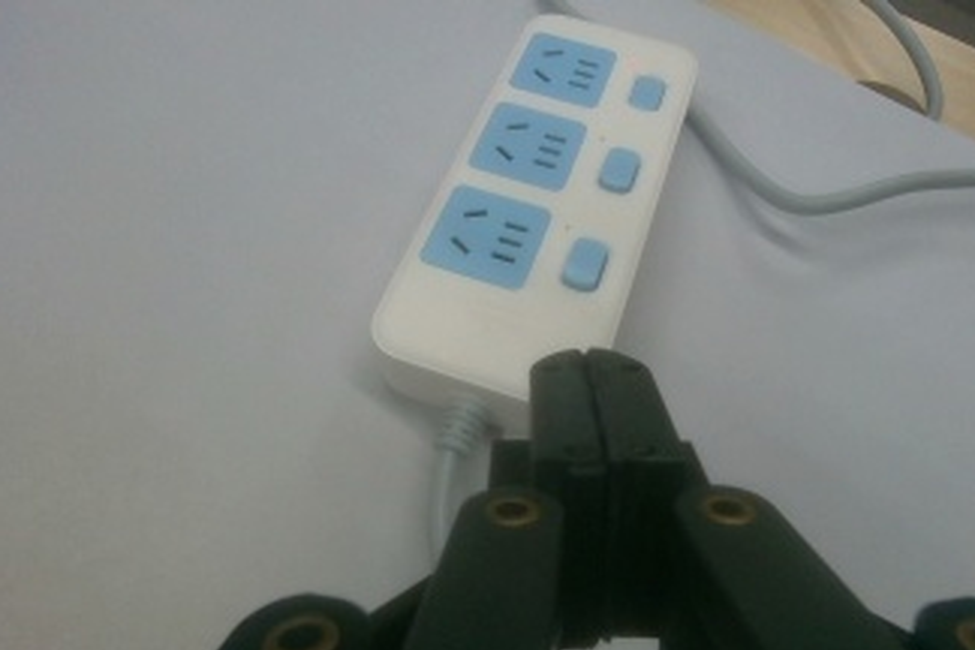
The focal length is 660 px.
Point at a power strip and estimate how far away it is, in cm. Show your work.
Position in the image: (510, 284)
Edge pixels: (443, 184), (638, 257)
Apparent size = √((638 − 443)² + (257 − 184)²) = 208 px
True size ≈ 6.9 cm
Depth = focal length × true size / apparent size = 660 × 6.9 / 208 = 21.9 cm
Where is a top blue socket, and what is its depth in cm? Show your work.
Position in the image: (564, 67)
Edge pixels: (521, 57), (605, 80)
Apparent size = √((605 − 521)² + (80 − 57)²) = 87 px
True size ≈ 3.4 cm
Depth = focal length × true size / apparent size = 660 × 3.4 / 87 = 25.8 cm
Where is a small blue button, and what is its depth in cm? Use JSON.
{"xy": [585, 263], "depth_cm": 20.6}
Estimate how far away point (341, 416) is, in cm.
21.1
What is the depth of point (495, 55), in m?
0.29
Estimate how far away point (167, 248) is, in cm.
23.7
